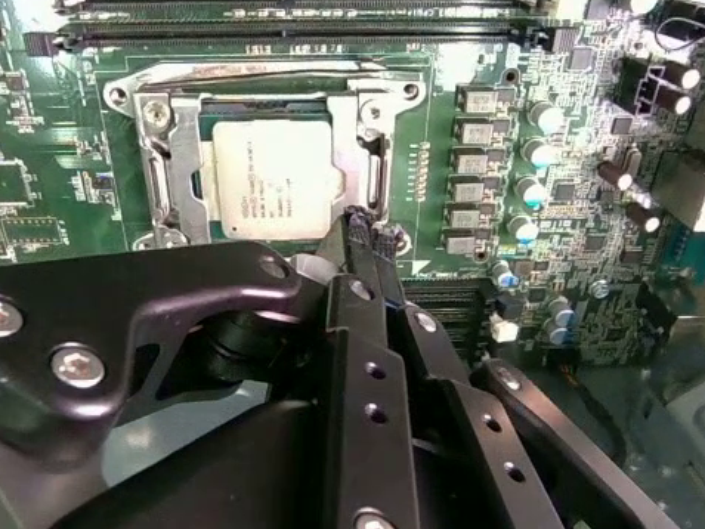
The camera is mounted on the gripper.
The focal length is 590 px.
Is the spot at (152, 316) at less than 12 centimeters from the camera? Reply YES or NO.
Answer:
YES.
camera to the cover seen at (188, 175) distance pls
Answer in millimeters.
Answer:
Roughly 192 millimeters.
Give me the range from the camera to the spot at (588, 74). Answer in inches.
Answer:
It's 7.7 inches away.
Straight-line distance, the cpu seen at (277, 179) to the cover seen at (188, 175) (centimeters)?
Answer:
3.0 centimeters or so.
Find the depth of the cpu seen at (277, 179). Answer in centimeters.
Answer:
Depth: 19.5 centimeters.
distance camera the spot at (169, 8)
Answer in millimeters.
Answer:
Maybe 171 millimeters.
